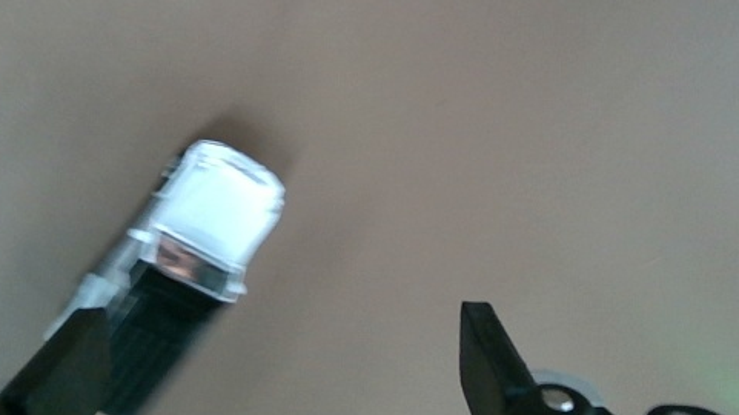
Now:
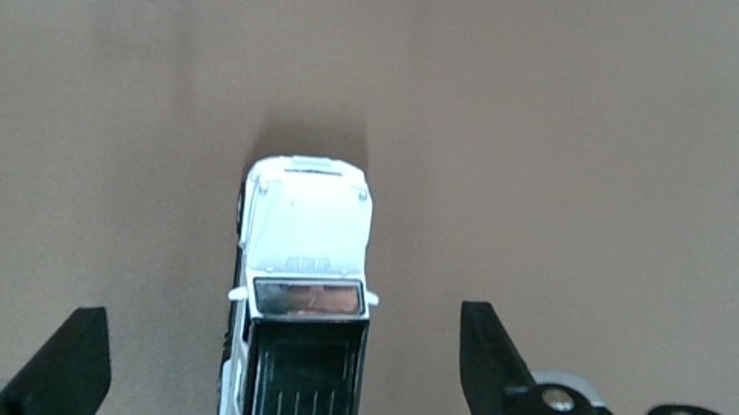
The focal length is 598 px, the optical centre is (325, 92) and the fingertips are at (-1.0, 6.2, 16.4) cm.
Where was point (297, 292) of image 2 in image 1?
[186, 257]
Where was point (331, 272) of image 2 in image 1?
[217, 253]
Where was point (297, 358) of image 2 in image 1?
[160, 306]
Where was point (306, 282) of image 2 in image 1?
[196, 252]
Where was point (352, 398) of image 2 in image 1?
[178, 354]
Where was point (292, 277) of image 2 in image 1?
[188, 244]
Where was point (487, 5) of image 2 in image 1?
[438, 113]
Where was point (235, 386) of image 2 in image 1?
[99, 301]
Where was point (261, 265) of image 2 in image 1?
[172, 223]
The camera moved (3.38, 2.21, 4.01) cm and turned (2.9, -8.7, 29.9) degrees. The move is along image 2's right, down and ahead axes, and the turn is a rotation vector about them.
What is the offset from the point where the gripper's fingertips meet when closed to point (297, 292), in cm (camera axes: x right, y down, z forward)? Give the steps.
Match in image 1: (186, 257)
Lens distortion: small
Corrected for the turn = (186, 257) rotated by (-2.9, 8.7, -29.9) degrees = (382, 311)
Parallax in x = 382 − 297 = 85 px
Pixels from centre = 382 − 325 = 57 px
Depth = (focal length × move right − pixels from centre × move ahead) / parallax = (598 × 3.38 − 57 × 4.01) / 85 = (2021.24 − 228.57) / 85 = 1792.67 / 85 = 21.1 cm
Right of the camera = (x − centre x) × depth / focal length = (297 − 325) × 21.1 / 598 = -1.0 cm
Down from the camera = (y − centre y) × depth / focal length = (292 − 92) × 21.1 / 598 = 7.1 cm
From the fingertips = (right, down, depth) − fingertips = (-1.0, 7.1, 21.1) − (-1.0, 6.2, 16.4) = (0.0, 0.9, 4.7) cm
Is that point where the fingertips would close? no
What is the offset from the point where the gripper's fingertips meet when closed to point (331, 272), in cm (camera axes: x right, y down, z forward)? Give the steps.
Match in image 1: (217, 253)
Lens distortion: small
Corrected for the turn = (217, 253) rotated by (-2.9, 8.7, -29.9) degrees = (407, 294)
Parallax in x = 407 − 331 = 76 px
Pixels from centre = 407 − 325 = 82 px
Depth = (focal length × move right − pixels from centre × move ahead) / parallax = (598 × 3.38 − 82 × 4.01) / 76 = (2021.24 − 328.82) / 76 = 1692.42 / 76 = 22.3 cm
Right of the camera = (x − centre x) × depth / focal length = (331 − 325) × 22.3 / 598 = 0.2 cm
Down from the camera = (y − centre y) × depth / focal length = (272 − 92) × 22.3 / 598 = 6.7 cm
From the fingertips = (right, down, depth) − fingertips = (0.2, 6.7, 22.3) − (-1.0, 6.2, 16.4) = (1.2, 0.5, 5.9) cm
Is that point where the fingertips would close? no
